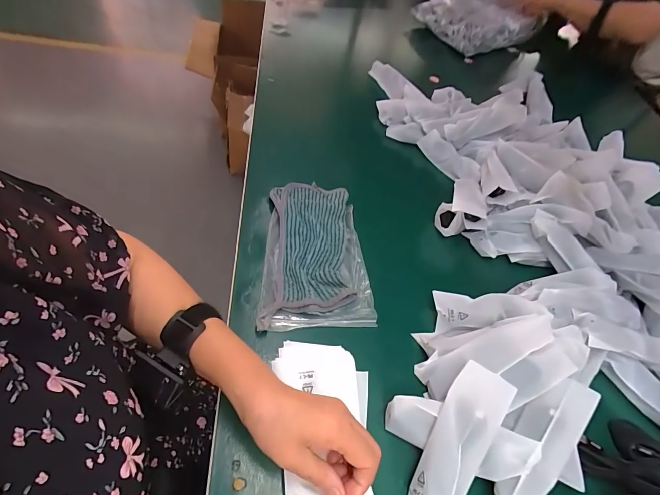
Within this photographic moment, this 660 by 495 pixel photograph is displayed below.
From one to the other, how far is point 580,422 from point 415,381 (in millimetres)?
159

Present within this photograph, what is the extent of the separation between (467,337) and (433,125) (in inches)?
16.38

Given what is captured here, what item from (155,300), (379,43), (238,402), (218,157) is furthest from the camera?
(218,157)

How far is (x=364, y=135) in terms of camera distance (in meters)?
0.74

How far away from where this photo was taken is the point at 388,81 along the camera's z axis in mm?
782

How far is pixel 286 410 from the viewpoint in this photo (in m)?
0.28

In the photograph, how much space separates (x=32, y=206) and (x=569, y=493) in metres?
0.56

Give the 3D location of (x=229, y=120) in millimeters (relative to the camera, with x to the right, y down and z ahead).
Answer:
(-409, -508, 1413)

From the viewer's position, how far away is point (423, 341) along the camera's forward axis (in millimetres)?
430

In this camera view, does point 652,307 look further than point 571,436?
Yes

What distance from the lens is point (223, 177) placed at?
235.2 centimetres

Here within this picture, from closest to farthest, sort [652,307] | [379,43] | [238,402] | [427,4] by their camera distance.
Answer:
1. [238,402]
2. [652,307]
3. [427,4]
4. [379,43]

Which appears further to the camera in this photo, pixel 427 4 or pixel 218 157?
pixel 218 157

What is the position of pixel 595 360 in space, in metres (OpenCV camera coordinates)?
(0.331, 0.143, 0.450)

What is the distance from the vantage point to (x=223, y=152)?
88.31 inches

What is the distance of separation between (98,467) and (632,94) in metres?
1.33

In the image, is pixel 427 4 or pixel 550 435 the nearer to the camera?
pixel 550 435

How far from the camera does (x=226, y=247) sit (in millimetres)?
2786

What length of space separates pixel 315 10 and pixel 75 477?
3.640 feet

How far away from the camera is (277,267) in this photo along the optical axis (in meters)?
0.46

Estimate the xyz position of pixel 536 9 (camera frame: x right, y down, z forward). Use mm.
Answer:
(545, -630, 980)

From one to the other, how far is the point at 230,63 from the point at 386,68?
3.105 feet

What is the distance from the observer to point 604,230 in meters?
0.53
